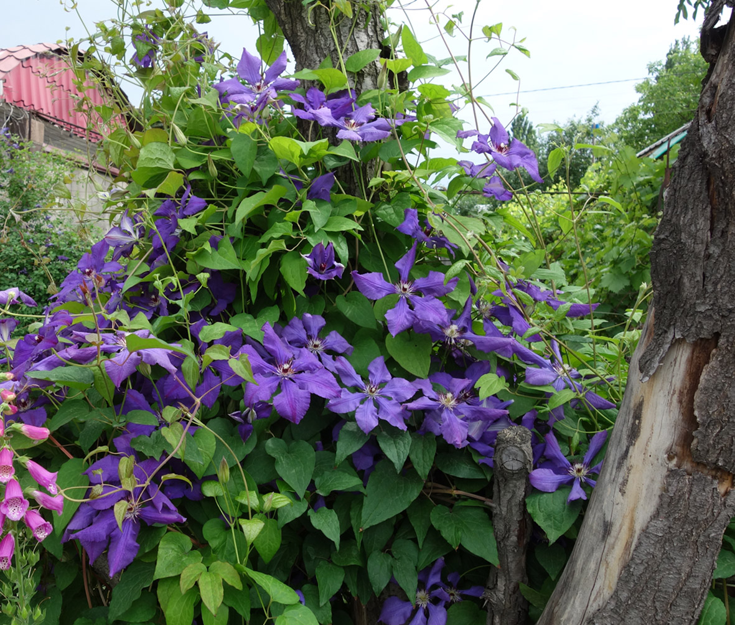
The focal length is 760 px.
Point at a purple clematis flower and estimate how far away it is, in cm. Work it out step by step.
Pixel: (102, 513)
Edges: (88, 553), (159, 462)
Size in pixels = sqrt((159 - 88)^2 + (553 - 462)^2) = 115 px
Actual size: about 12.3 cm
Depth = focal length * actual size / size in pixels = 760 * 12.3 / 115 = 81.3 cm
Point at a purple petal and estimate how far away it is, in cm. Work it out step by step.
Pixel: (548, 479)
Edges: (528, 479), (575, 480)
Size in pixels = sqrt((575 - 528)^2 + (480 - 479)^2) = 47 px
Actual size: about 5.4 cm
Depth = focal length * actual size / size in pixels = 760 * 5.4 / 47 = 87.3 cm
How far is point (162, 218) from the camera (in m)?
1.005
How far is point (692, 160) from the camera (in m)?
0.753
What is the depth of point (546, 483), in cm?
86.8
